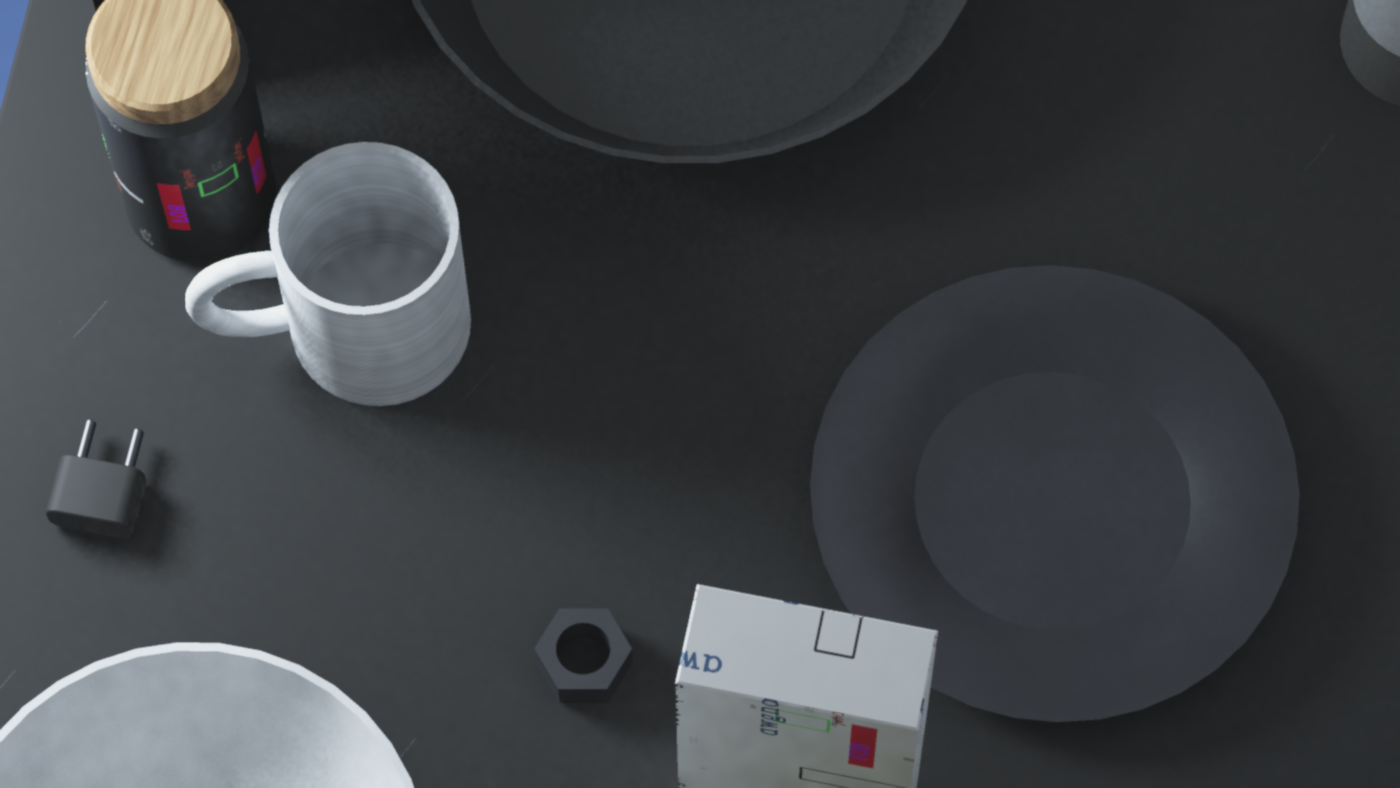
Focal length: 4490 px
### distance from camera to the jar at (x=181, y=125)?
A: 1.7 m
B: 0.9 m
A

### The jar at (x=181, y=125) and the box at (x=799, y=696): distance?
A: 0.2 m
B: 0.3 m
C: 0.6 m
B

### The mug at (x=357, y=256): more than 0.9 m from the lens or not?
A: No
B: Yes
B

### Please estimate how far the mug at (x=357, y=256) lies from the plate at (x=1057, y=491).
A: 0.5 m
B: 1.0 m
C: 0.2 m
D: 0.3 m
D

